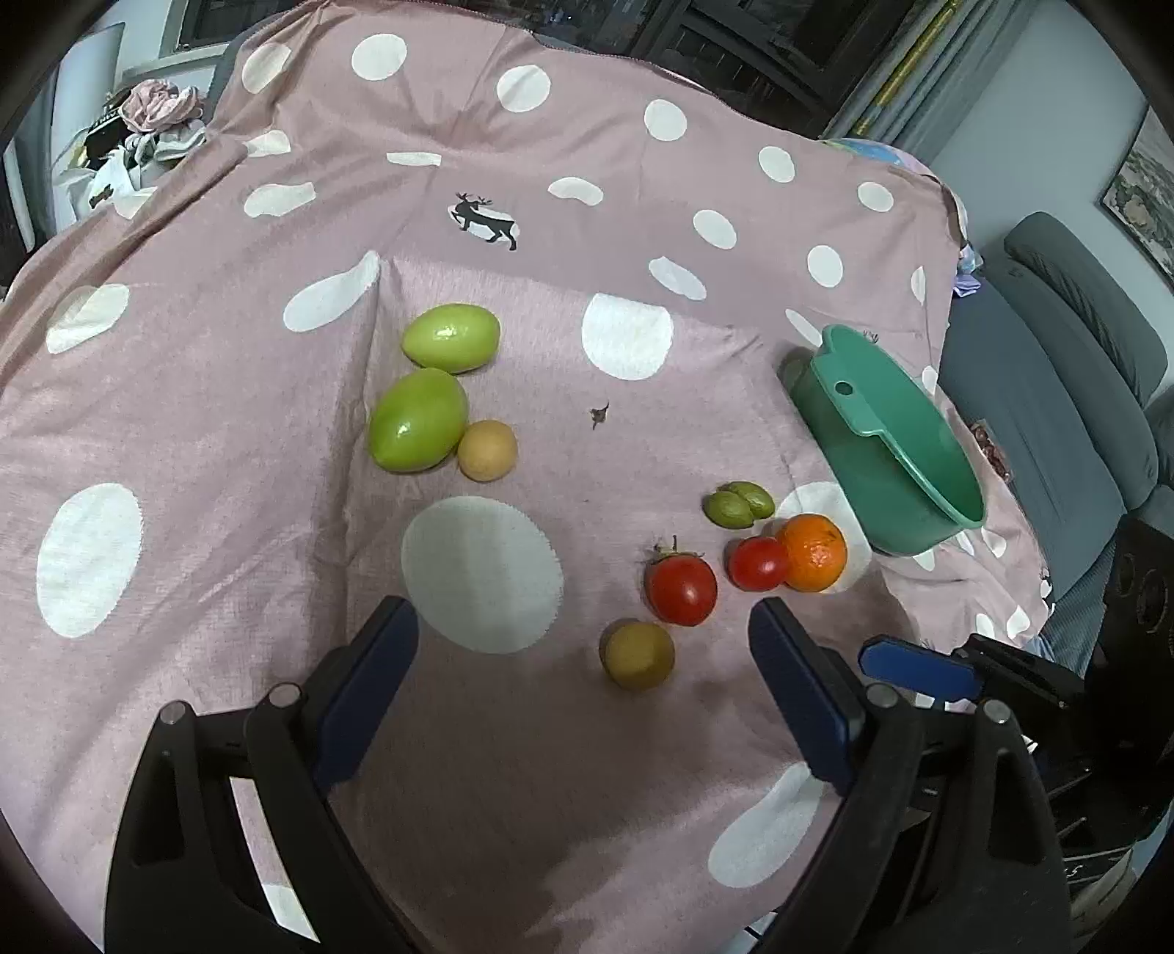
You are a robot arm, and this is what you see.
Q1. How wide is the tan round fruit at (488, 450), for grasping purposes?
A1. 0.026 metres

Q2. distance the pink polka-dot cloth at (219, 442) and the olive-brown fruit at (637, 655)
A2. 0.196 metres

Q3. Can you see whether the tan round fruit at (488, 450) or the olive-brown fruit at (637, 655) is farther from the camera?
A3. the tan round fruit

